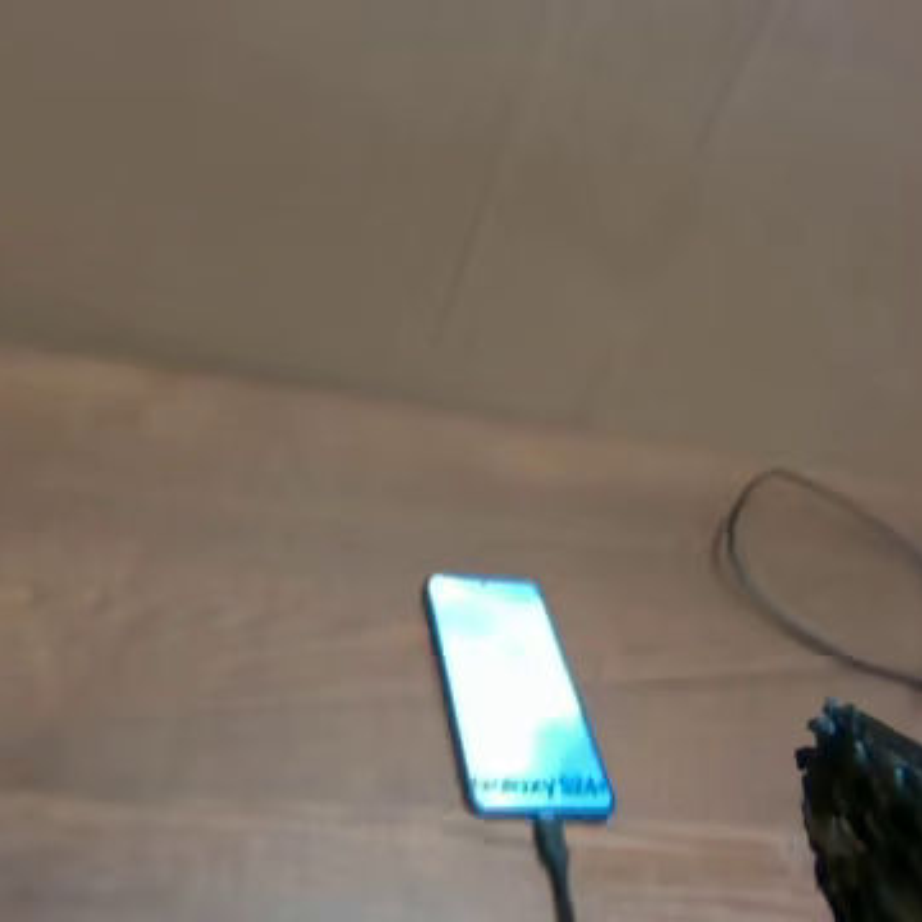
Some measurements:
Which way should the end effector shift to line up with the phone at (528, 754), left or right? right
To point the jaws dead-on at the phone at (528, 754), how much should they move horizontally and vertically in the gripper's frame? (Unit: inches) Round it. right: 3; down: 10
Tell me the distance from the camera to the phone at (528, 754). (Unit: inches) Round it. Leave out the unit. 17
